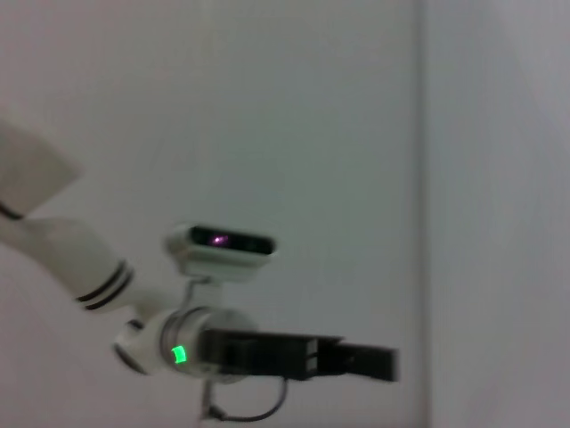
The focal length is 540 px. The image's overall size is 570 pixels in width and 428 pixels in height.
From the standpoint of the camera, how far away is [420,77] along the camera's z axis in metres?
0.903

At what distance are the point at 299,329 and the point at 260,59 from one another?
1.425 feet

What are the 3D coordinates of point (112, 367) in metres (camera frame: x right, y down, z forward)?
(-0.255, 0.217, 0.776)

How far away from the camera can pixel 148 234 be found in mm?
795

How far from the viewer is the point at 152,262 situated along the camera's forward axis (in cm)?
79.5

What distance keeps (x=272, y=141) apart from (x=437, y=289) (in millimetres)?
346

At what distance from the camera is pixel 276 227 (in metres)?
0.855

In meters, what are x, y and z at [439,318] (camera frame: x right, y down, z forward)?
(0.228, 0.158, 0.832)

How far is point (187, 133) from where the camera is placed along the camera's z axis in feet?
2.683

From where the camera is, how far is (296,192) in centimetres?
86.8

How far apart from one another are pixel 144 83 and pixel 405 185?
1.488ft

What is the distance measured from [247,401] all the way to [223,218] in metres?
0.283

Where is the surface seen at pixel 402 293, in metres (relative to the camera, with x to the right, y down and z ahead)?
(0.189, 0.132, 0.918)

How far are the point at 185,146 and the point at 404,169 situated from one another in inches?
14.62

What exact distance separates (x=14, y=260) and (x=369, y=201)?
54.1cm

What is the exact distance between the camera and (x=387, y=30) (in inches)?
36.64

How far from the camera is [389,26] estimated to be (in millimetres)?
932

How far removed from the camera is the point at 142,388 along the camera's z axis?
78.9 cm
